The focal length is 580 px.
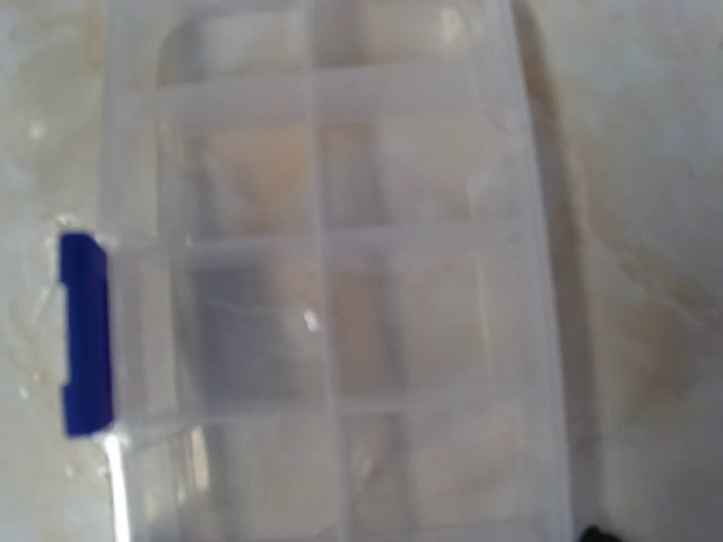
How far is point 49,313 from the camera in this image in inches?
3.94

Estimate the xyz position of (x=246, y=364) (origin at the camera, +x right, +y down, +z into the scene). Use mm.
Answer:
(-19, 16, 99)

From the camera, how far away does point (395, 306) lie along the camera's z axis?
0.327ft

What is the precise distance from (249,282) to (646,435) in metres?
0.077

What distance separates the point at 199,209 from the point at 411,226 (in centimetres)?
3.8

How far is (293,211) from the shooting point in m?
0.101

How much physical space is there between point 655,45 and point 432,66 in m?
0.048

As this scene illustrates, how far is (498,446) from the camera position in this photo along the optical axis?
97mm

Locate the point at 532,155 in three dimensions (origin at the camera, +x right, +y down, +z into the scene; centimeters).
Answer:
(3.2, -2.1, 10.1)

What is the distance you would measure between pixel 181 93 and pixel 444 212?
5.2cm

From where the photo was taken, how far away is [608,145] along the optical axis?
10.3 centimetres

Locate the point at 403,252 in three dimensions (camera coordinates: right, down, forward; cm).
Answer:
(0.8, -0.3, 9.9)

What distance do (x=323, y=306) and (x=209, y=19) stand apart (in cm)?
6.1

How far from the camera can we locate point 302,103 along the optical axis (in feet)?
0.329

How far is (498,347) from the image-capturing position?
0.096m

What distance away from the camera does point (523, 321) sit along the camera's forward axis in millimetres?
93

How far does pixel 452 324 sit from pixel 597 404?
0.030 metres

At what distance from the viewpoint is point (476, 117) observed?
0.102 metres
